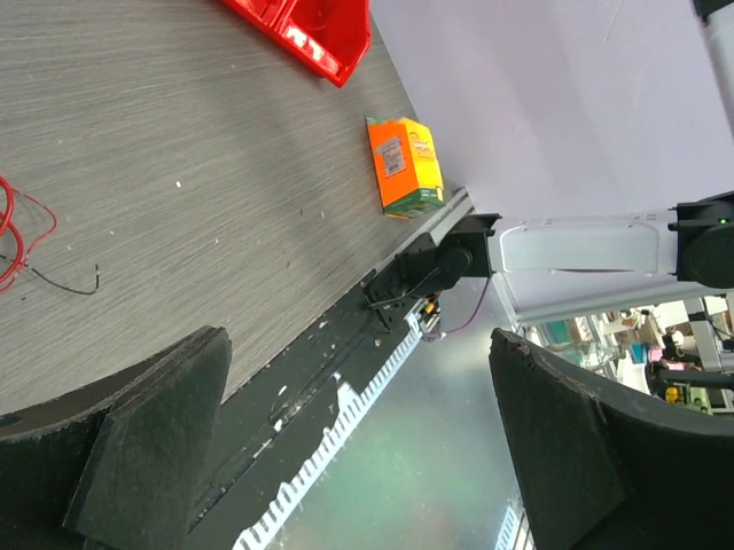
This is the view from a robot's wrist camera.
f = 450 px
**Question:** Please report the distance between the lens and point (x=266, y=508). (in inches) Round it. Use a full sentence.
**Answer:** Along the camera's viewing axis, point (x=266, y=508) is 16 inches out.

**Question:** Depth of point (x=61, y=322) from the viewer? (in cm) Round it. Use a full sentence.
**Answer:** The estimated depth of point (x=61, y=322) from the camera is 32 centimeters.

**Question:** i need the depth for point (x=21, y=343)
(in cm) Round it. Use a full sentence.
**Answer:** Point (x=21, y=343) lies at roughly 30 centimeters from the camera.

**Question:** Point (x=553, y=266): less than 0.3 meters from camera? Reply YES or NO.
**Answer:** NO

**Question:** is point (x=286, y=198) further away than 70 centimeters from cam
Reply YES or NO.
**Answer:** NO

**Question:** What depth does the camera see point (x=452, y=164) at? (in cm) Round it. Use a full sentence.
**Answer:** Measured from the camera, point (x=452, y=164) is 87 centimeters away.

